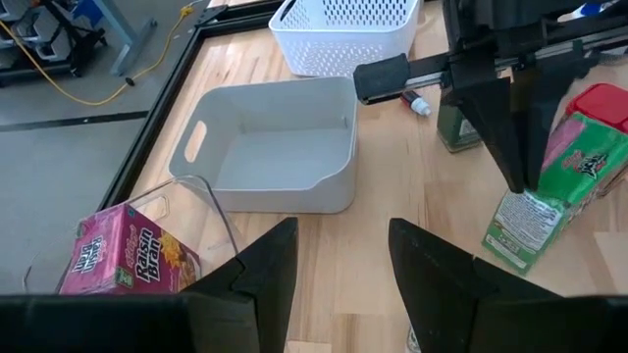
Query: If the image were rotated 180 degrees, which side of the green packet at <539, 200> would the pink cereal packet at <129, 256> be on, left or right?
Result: right
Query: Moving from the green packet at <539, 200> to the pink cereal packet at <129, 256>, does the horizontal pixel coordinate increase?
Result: no
